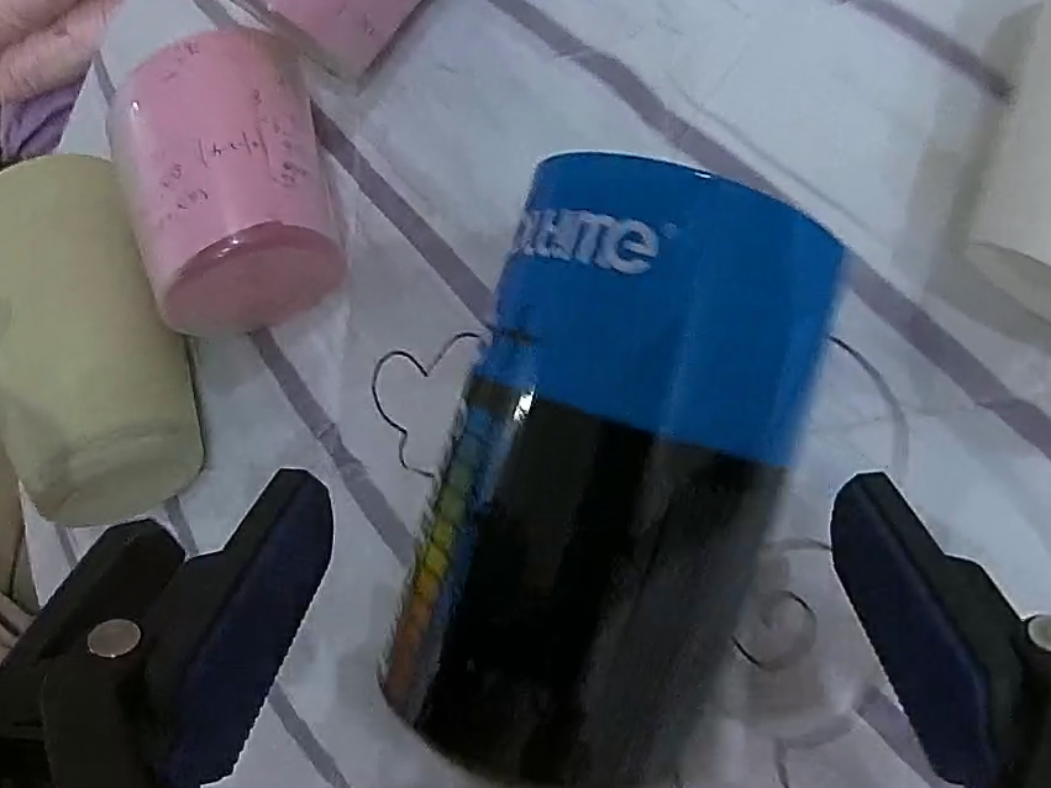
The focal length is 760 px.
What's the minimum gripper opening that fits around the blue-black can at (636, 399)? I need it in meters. 0.057
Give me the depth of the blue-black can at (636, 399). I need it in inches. 4.5
